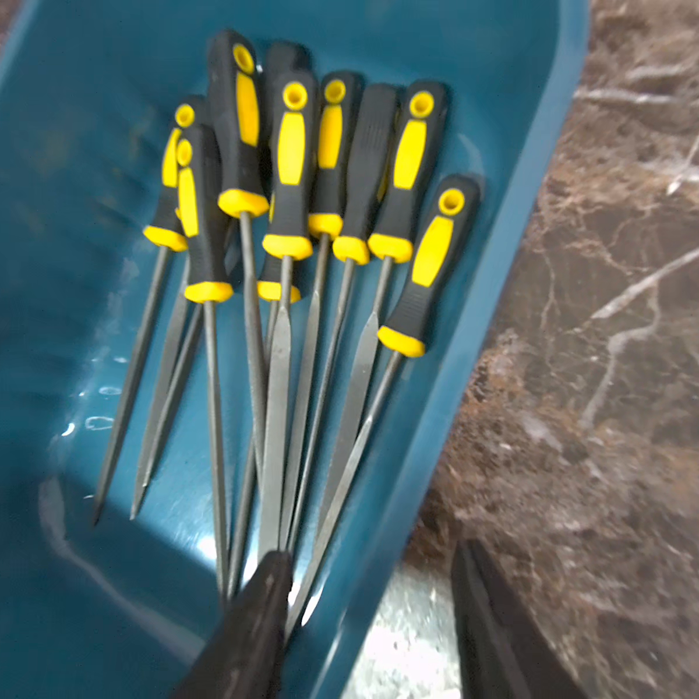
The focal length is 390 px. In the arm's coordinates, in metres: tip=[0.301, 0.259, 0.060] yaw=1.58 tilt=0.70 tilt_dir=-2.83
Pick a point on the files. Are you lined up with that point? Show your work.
Files: at (289, 181)
Spot straight below the gripper: (380, 577)
Error right in the image ~ -0.035 m
Error up in the image ~ 0.112 m
Image right, in the arm's axes = (cos(yaw), sin(yaw)) = (cos(1.58), sin(1.58)) = (-0.009, 1.000)
Image up, in the arm's axes = (-sin(yaw), cos(yaw)) = (-1.000, -0.009)
Move = error right * image right + error up * image up = -0.035 * (-0.009, 1.000) + 0.112 * (-1.000, -0.009) = (-0.112, -0.036) m
Target = tip + move = (0.301, 0.259) + (-0.112, -0.036) = (0.189, 0.223) m
Length of the move = sqrt((-0.112)**2 + (-0.036)**2) = 0.118 m
Lined up (within 0.02 m)? 0.118 >= 0.02, so no
